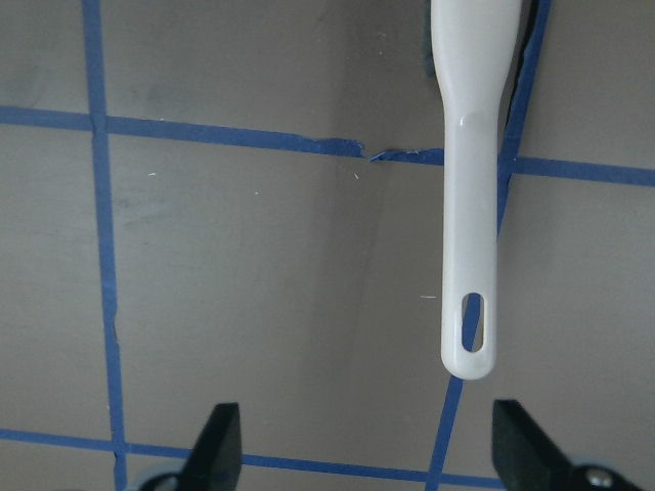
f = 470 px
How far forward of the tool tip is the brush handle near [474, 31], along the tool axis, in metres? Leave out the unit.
0.053

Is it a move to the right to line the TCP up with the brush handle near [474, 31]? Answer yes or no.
Yes.

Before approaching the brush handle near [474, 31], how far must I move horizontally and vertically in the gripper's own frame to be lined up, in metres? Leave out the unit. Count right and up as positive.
0.049, 0.145

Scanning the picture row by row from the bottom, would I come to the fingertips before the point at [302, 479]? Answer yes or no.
No.

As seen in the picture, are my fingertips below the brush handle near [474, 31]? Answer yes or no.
Yes.

